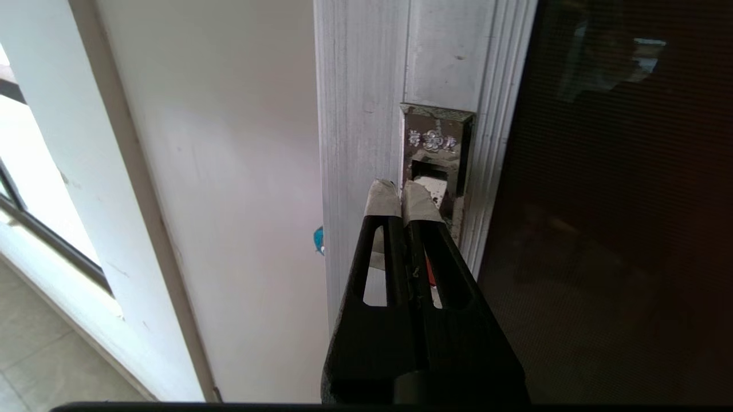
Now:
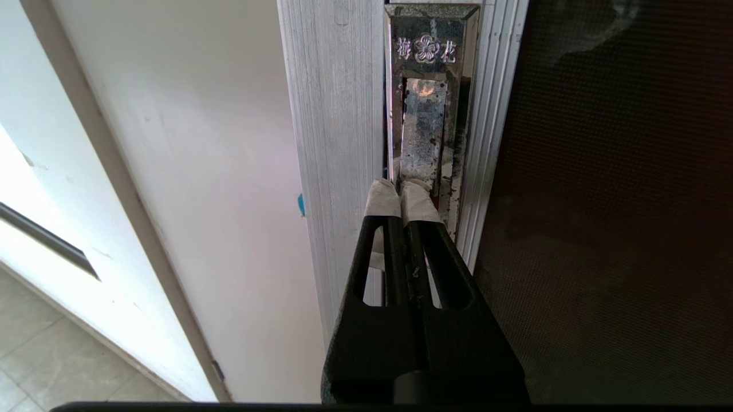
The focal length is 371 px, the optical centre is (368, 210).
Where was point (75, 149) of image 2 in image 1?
[109, 171]
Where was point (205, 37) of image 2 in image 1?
[242, 81]
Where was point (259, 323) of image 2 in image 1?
[265, 353]
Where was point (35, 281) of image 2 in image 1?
[51, 292]
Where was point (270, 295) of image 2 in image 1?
[278, 326]
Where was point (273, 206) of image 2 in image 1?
[290, 240]
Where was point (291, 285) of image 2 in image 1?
[301, 317]
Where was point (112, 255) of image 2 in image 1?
[129, 274]
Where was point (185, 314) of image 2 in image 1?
[192, 338]
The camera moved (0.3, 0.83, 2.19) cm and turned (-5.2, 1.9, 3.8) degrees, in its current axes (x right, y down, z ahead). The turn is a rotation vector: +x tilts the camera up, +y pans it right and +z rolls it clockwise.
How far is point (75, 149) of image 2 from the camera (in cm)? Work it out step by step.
Same point in image 1: (109, 171)
Lens distortion: small
Without the rotation = (109, 171) rotated by (5.2, -1.9, -3.8) degrees = (84, 154)
Parallax in x = 84 − 75 = 9 px, too small to triangulate
Depth ≈ 78.4 cm
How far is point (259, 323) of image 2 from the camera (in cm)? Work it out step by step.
Same point in image 1: (265, 353)
Lens distortion: small
Without the rotation = (265, 353) rotated by (5.2, -1.9, -3.8) degrees = (263, 323)
Parallax in x = 263 − 259 = 4 px, too small to triangulate
Depth ≈ 82.0 cm
